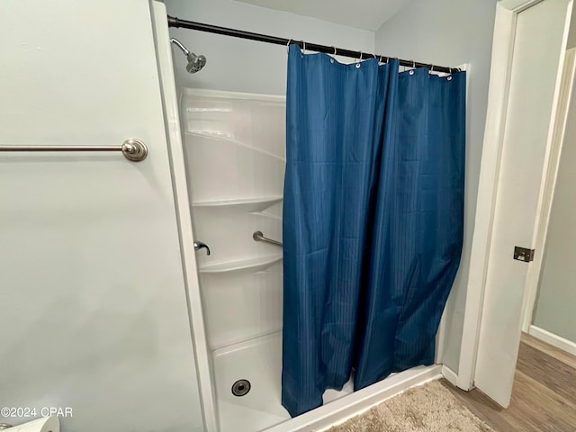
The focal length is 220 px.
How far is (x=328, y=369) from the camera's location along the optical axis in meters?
1.23

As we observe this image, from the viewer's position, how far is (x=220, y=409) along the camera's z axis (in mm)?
1275

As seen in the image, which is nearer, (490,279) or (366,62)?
(366,62)

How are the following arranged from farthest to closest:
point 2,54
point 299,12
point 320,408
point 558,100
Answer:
point 299,12, point 320,408, point 558,100, point 2,54

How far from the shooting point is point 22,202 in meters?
0.63

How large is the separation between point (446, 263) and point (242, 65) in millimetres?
1773

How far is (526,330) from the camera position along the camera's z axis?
6.02 ft

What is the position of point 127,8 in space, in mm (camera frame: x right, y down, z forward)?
(-463, -598, 642)

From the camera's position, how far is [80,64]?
63 centimetres

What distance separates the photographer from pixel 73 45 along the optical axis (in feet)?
2.02

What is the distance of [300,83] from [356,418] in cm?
173

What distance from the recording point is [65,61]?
614 millimetres

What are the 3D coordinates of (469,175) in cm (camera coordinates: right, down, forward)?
(103, -23, 126)

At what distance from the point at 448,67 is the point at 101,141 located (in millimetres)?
1679

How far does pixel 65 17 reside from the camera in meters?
0.60

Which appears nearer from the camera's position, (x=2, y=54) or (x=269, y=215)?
(x=2, y=54)

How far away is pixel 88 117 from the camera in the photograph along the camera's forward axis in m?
0.65

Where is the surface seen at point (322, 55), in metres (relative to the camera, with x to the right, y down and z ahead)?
(0.14, -0.67, 0.93)

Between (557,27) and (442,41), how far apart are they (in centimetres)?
50

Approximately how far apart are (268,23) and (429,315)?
7.09 ft

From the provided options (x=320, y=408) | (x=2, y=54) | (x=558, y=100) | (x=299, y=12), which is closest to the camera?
(x=2, y=54)

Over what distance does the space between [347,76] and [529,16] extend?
826 mm

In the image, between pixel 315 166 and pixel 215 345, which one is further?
pixel 215 345
